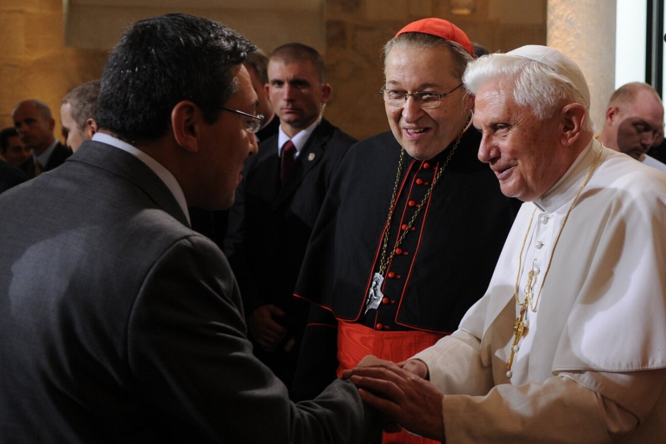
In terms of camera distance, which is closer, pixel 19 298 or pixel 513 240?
pixel 19 298

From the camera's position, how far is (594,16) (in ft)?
22.1

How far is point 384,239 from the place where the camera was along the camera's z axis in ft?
9.91

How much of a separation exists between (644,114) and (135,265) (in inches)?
175

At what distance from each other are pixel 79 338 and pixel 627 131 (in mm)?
4482

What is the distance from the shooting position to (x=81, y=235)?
1.52 metres

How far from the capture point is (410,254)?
9.63ft

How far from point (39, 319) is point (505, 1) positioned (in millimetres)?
6688

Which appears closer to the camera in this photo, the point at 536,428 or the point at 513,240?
the point at 536,428

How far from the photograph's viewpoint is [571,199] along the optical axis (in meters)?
2.34

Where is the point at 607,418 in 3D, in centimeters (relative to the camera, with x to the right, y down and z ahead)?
(72, 51, 199)

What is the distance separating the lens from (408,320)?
283 centimetres

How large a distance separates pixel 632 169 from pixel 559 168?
21 cm

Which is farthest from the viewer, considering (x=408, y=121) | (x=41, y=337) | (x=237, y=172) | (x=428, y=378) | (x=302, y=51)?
(x=302, y=51)

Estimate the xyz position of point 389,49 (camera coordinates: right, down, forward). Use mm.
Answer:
(226, -683, 3018)

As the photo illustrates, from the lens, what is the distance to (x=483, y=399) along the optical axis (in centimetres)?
215

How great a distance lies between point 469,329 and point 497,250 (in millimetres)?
396

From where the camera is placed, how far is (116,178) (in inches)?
64.2

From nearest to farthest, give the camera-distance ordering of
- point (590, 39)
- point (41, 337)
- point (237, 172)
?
point (41, 337), point (237, 172), point (590, 39)

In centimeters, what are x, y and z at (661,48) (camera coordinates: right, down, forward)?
(339, -179, 785)

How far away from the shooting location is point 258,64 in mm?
5039

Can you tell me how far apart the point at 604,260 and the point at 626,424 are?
0.44 m

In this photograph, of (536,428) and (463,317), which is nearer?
(536,428)
